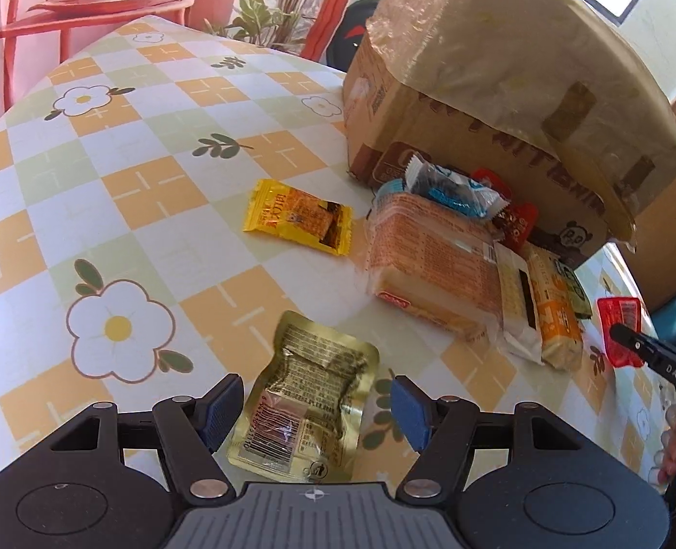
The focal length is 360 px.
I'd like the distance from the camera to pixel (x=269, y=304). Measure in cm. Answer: It's about 20.2 cm away.
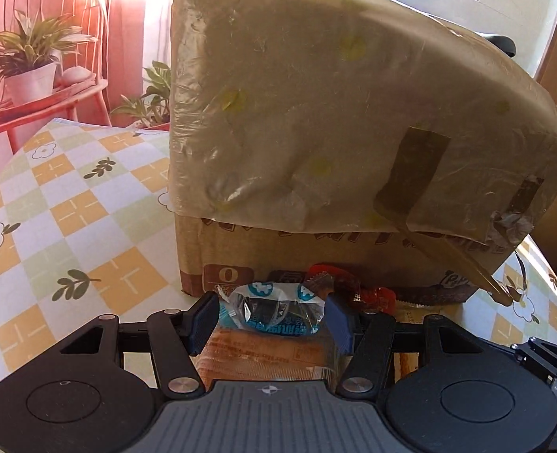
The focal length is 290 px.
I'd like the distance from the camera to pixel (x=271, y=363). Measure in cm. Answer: It's about 16.6 cm away.
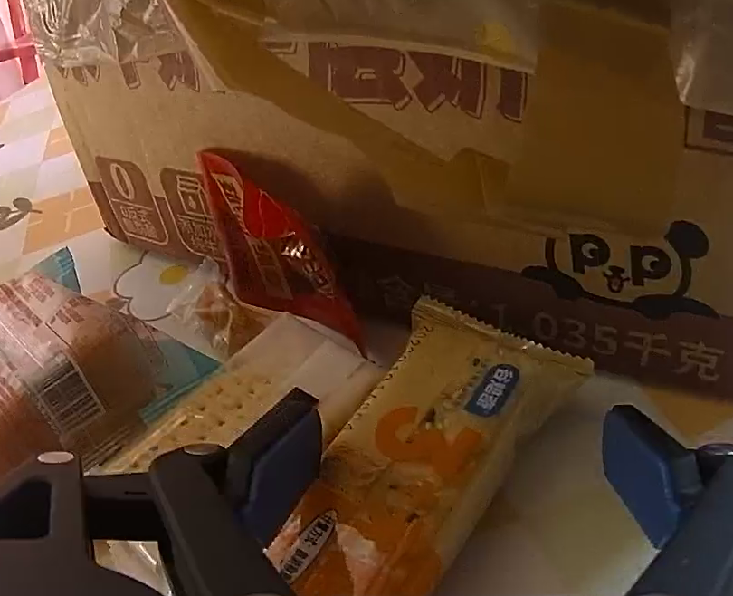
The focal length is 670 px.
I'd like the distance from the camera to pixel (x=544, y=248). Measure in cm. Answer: It's about 18.0 cm away.
